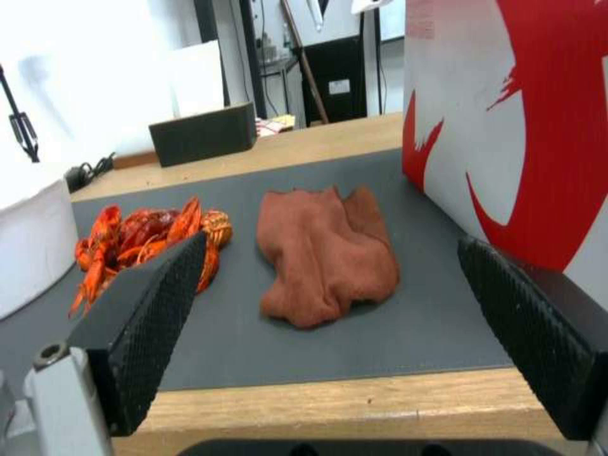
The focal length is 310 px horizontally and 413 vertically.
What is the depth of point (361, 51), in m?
2.465
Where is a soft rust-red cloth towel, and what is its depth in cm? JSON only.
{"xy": [326, 244], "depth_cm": 28.6}
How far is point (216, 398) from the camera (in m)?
0.217
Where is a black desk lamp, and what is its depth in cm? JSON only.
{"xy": [24, 132], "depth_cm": 71.2}
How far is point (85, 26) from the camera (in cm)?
76.0
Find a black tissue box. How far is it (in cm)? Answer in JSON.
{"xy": [222, 132], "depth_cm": 72.4}
